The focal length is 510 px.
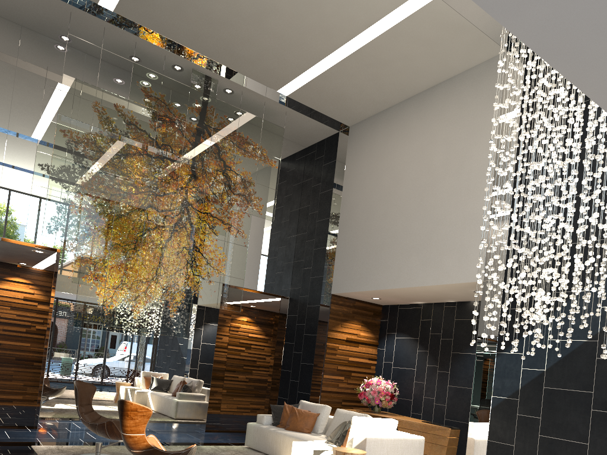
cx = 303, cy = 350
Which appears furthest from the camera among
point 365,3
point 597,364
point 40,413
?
point 40,413

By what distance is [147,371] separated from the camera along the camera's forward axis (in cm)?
882

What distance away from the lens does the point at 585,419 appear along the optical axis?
5.53 metres

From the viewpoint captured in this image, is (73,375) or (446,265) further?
(73,375)

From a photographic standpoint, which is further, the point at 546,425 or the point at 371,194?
the point at 371,194

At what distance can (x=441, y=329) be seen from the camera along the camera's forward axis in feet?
29.0

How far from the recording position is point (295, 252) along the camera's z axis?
34.4 ft

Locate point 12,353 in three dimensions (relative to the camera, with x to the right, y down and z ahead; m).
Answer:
(-5.79, 0.06, 10.17)

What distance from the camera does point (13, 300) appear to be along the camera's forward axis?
400 inches

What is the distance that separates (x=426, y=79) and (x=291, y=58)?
206 cm

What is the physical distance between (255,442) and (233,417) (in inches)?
182

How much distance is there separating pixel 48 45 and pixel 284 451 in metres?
7.07

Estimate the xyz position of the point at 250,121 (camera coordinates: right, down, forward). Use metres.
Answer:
(-0.91, -3.92, 8.76)

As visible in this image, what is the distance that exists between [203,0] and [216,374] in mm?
8084

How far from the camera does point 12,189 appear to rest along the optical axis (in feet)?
24.7

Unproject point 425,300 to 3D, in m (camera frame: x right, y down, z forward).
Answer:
(2.13, -0.87, 8.94)

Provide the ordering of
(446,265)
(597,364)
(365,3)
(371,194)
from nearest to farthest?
(597,364)
(365,3)
(446,265)
(371,194)

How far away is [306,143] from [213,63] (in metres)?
2.85

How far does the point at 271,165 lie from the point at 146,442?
19.9 feet

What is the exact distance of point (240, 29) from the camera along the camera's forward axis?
7.06m

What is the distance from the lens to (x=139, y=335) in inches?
343

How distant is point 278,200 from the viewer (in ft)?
33.6

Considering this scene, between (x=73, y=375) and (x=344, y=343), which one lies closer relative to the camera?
(x=73, y=375)
